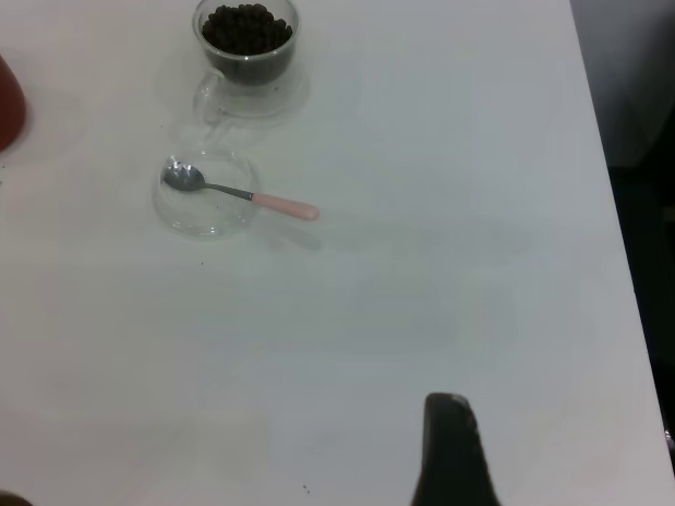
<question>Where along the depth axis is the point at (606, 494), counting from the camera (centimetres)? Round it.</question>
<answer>44 cm</answer>
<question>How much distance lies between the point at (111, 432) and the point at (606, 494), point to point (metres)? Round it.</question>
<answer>0.33 m</answer>
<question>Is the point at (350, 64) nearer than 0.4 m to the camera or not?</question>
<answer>No</answer>
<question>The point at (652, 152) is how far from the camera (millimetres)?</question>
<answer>1007 mm</answer>
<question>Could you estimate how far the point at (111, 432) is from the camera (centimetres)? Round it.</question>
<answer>44 cm</answer>
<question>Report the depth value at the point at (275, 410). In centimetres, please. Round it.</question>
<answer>46 cm</answer>
